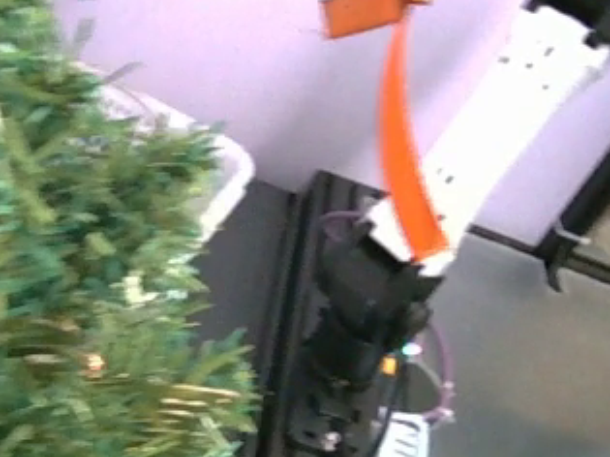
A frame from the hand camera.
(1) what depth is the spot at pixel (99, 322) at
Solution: approximately 7.9 in
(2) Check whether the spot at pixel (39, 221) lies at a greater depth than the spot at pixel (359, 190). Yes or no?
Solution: no
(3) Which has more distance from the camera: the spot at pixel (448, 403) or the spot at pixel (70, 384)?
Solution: the spot at pixel (448, 403)
